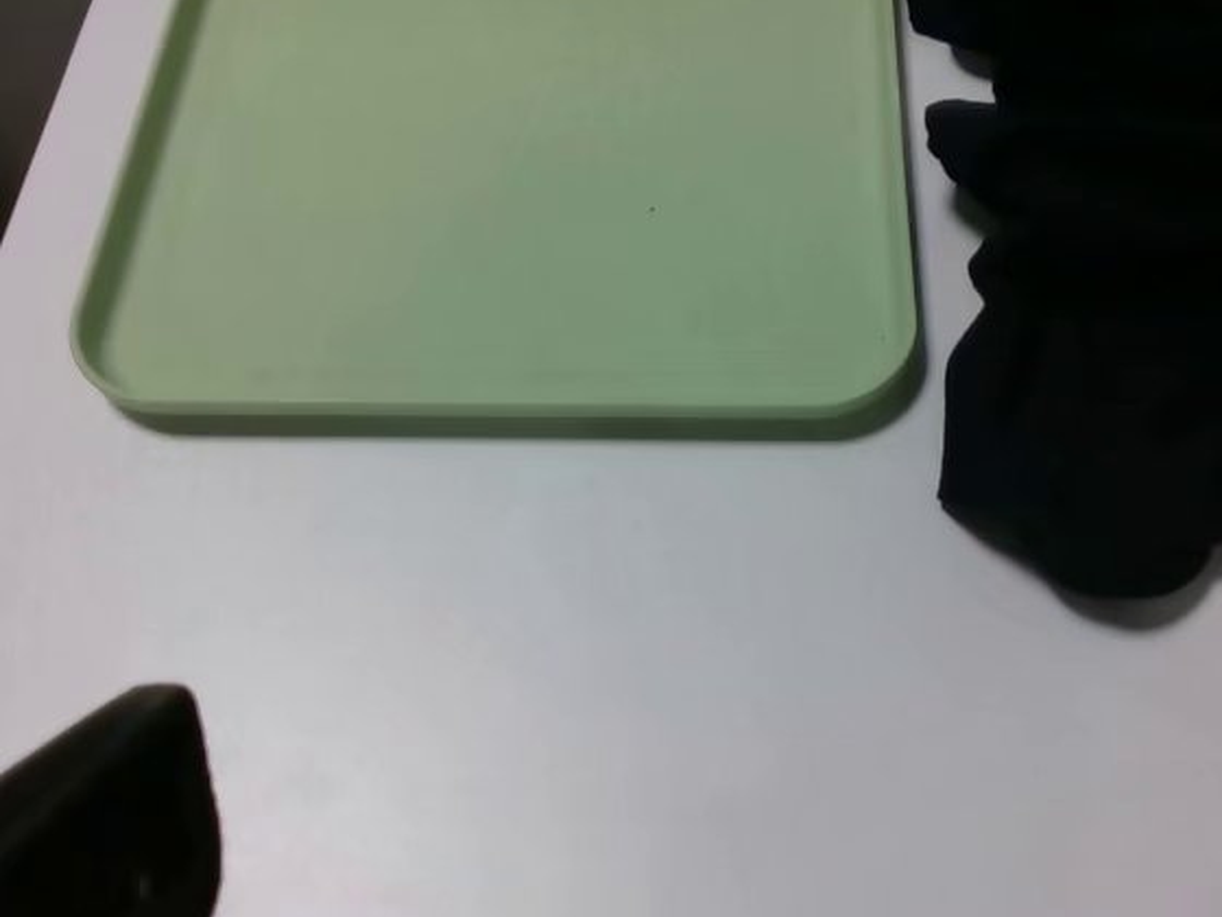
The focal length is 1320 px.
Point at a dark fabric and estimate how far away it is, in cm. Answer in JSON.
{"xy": [1170, 383], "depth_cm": 39.4}
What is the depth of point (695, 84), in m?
0.488
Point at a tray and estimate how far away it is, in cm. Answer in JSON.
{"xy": [468, 160], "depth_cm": 47.1}
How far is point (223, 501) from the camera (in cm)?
40.4
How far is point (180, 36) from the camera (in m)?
0.502
